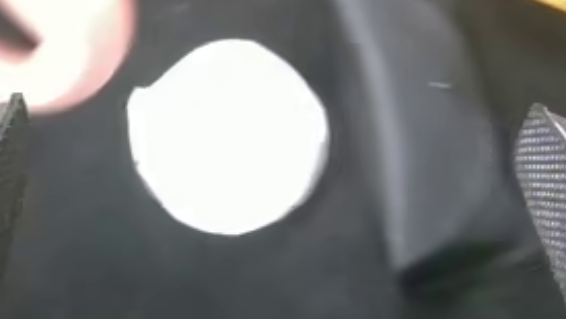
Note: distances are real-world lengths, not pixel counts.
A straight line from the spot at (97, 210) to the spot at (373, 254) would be 6.8 in long.
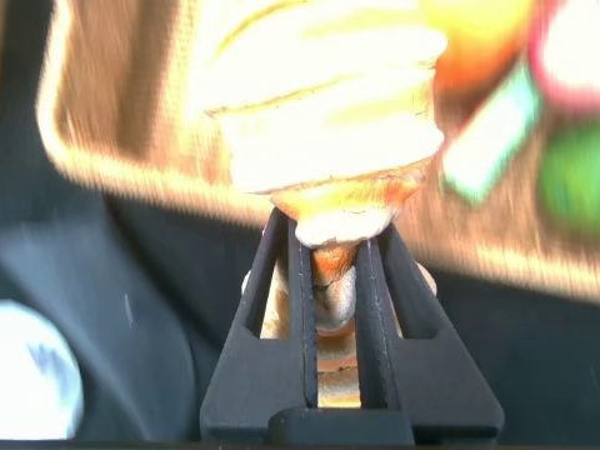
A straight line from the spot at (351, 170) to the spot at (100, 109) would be 8.2 in long.
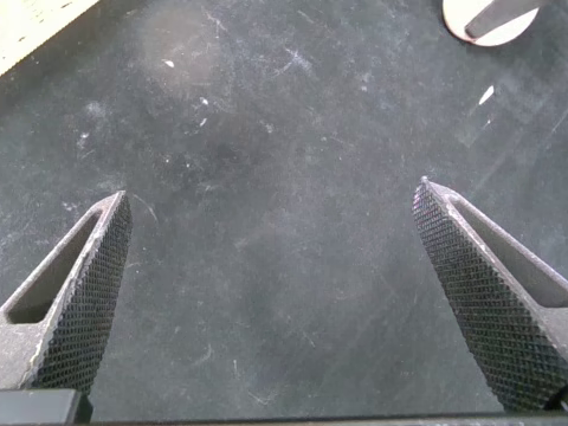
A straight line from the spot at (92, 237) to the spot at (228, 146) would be 7.3 in long.
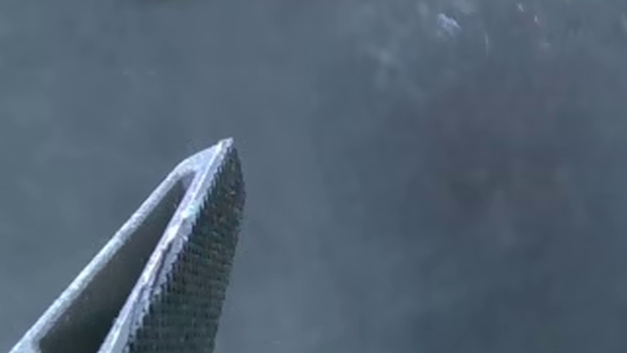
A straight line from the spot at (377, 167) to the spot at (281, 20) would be 5.2 in long.
